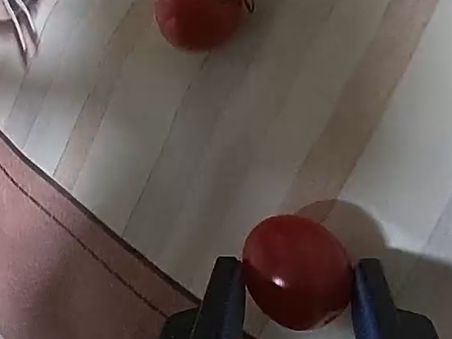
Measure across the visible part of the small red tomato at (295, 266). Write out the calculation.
True span ≈ 3.0 cm
Edge pixels: (274, 215), (320, 325)
Span in pixels = √((320 - 274)² + (325 - 215)²) = 119 px
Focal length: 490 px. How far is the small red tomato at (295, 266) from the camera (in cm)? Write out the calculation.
Depth = focal length · true span / span in pixels = 490 · 3.0 / 119 = 12.4 cm
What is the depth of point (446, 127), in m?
0.13
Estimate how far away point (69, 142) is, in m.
0.17
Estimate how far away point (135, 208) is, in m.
0.16
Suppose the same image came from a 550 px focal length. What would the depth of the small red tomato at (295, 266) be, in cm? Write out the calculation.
Depth = focal length · true span / span in pixels = 550 · 3.0 / 119 = 13.9 cm
